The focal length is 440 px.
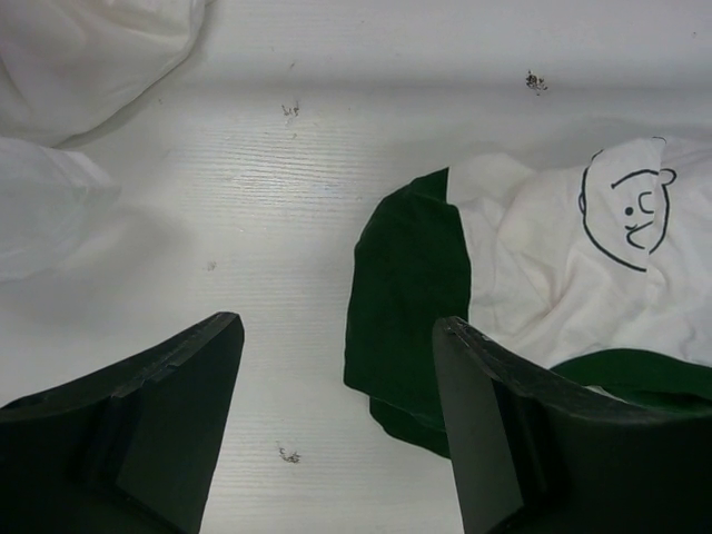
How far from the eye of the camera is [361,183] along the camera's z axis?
0.344 metres

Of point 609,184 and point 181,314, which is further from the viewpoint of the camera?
point 181,314

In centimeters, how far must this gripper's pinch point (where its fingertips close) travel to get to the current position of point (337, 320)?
19.3

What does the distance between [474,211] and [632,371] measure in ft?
0.530

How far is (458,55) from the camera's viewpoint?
1.141 feet

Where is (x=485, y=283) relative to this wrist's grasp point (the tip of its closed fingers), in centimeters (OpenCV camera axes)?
(8.9, -1.1, 12.0)

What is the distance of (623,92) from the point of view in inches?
13.84

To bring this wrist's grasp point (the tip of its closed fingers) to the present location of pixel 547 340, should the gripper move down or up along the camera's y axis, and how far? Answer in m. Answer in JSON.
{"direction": "down", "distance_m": 0.028}

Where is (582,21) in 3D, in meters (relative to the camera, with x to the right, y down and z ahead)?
(0.189, -0.206, 0.351)

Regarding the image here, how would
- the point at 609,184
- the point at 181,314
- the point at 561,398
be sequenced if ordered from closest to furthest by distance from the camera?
1. the point at 561,398
2. the point at 609,184
3. the point at 181,314

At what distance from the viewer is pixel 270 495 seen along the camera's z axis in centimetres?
33.8

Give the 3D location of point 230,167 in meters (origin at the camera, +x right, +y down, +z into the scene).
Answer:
(-0.095, -0.084, 0.341)

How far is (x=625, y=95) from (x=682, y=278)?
167 millimetres

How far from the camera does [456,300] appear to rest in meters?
0.273

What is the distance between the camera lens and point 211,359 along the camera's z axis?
0.120 metres

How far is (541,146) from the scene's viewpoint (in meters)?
0.349

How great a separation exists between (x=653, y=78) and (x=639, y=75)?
0.48 inches

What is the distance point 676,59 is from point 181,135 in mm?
407

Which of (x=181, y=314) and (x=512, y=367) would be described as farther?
(x=181, y=314)

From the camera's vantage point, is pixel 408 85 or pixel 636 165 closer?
pixel 636 165

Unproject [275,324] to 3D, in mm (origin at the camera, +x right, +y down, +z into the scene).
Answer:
(-59, 39, 340)

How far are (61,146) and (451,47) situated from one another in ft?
1.044

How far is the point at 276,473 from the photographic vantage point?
33.8cm

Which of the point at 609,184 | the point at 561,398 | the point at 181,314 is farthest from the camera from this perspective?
the point at 181,314

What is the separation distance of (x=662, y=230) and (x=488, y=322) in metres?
0.124

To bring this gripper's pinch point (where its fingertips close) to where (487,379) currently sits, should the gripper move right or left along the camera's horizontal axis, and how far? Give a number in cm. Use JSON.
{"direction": "right", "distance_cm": 3.4}

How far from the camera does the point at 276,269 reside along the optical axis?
0.341 meters
